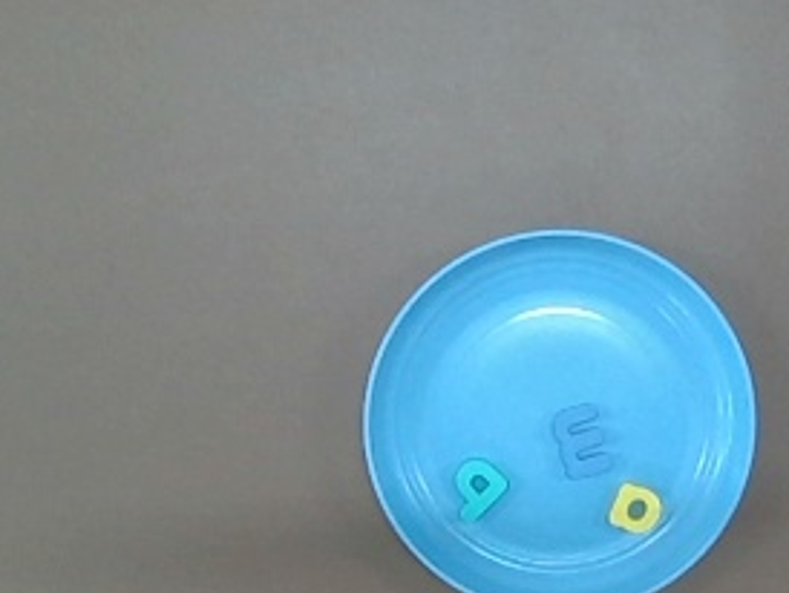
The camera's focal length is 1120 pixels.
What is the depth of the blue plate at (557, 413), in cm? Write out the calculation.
Actual span ≈ 19.5 cm
Edges: (367, 423), (753, 423)
Span in pixels = 753 - 367 = 386 px
Depth = focal length · actual span / span in pixels = 1120 · 19.5 / 386 = 56.6 cm
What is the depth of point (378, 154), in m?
0.564
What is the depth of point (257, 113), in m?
0.560
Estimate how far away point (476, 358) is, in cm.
57.4
